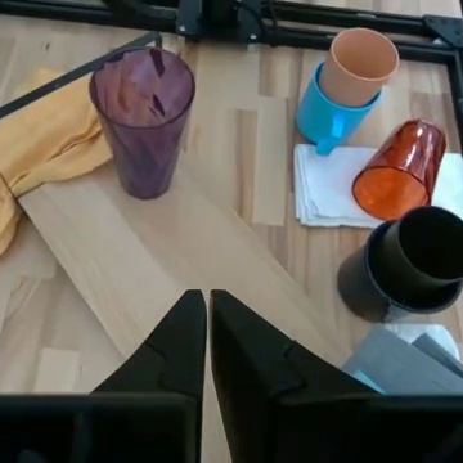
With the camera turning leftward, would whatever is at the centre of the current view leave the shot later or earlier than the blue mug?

later

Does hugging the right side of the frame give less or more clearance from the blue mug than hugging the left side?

less

